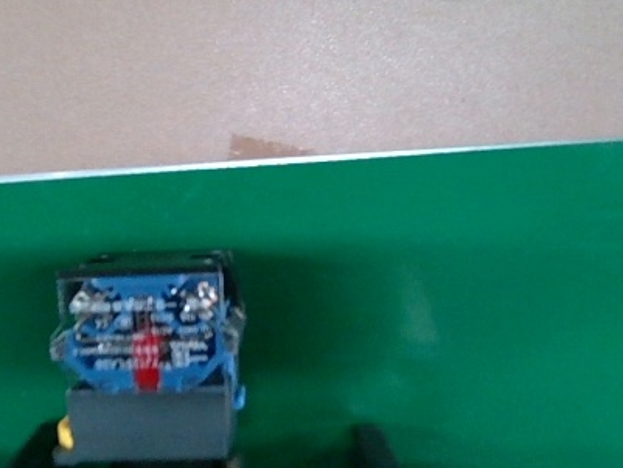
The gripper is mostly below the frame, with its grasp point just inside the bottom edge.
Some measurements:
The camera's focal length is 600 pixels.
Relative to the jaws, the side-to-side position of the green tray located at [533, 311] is 8 centimeters to the right.
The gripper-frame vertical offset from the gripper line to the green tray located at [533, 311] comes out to 4 centimeters up.
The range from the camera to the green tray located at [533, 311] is 14 centimeters.
